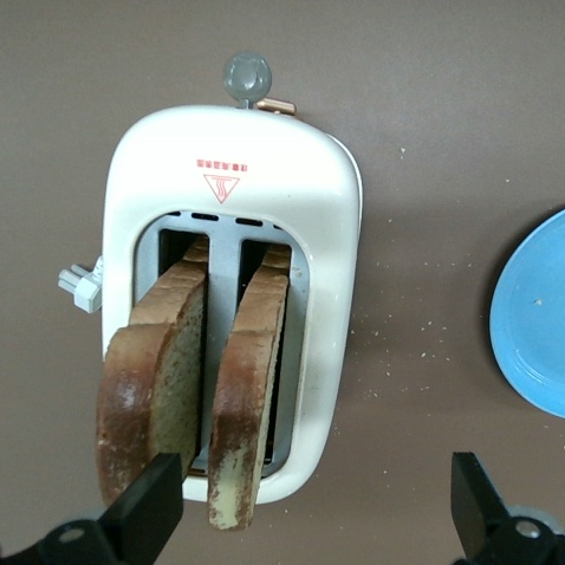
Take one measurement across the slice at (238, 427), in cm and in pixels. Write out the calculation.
Physical size ~ 12.4 cm
Edges: (225, 528), (262, 261)
Size in the image = sqrt((262 - 225)**2 + (528 - 261)**2) = 270 px
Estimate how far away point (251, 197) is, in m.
0.22
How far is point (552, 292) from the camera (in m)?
0.39
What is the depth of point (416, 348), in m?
0.41
